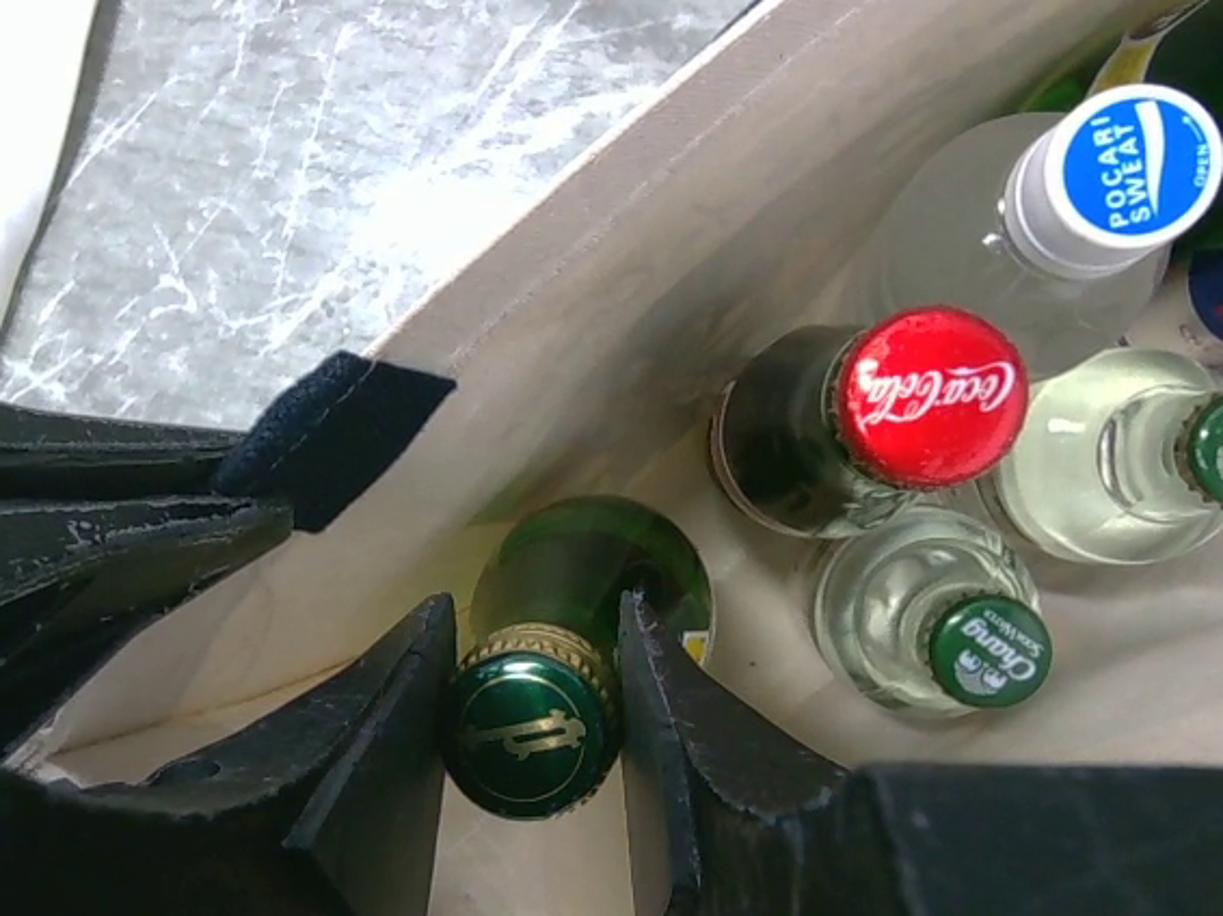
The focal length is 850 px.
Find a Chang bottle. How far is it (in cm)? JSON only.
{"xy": [986, 640], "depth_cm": 19.5}
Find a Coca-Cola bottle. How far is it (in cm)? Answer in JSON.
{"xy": [932, 398], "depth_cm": 12.3}
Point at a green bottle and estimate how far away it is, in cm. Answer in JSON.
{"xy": [582, 567], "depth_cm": 19.3}
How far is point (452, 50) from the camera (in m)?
0.380
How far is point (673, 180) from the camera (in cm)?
14.4
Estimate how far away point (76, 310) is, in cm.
41.6
